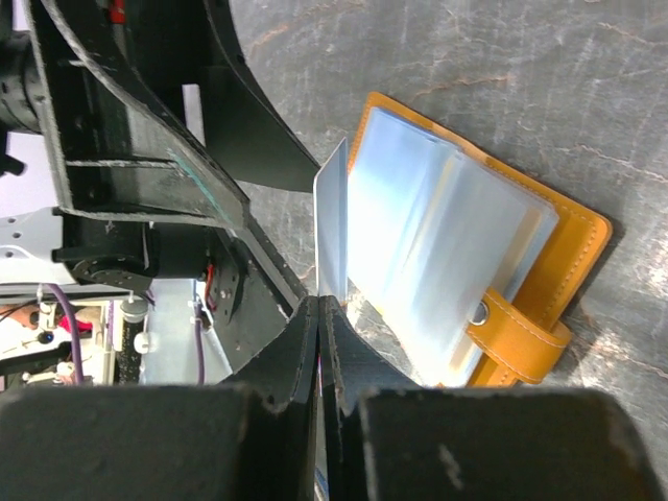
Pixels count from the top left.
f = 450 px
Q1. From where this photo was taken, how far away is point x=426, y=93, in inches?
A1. 9.1 in

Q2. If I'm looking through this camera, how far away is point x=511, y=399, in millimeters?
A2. 33 mm

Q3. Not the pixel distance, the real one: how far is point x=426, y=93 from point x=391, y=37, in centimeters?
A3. 4.9 cm

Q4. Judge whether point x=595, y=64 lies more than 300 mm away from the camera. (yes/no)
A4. no

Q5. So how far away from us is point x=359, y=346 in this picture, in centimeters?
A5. 9.8 cm

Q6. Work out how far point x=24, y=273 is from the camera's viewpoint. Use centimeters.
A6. 40.1 cm

